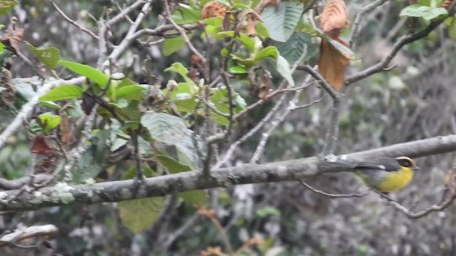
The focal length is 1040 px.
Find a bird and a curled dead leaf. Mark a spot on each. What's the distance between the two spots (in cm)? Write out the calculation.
Bird: pixel (387, 173), depth ≈ 169.8 cm
Curled dead leaf: pixel (332, 63), depth ≈ 164.3 cm
Gap across the image ≈ 20.2 cm
Depth gap = 169.8 - 164.3 = 5.5 cm
Straight-line distance = sqrt(gap across the image^2 + depth gap^2) = sqrt(20.2^2 + 5.5^2) = 20.9 cm
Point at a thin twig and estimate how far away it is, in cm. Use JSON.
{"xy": [276, 123], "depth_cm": 185.8}
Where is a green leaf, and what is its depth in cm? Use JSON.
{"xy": [140, 207], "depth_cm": 180.4}
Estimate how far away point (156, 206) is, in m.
1.803
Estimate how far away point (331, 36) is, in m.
1.633
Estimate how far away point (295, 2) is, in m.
1.651
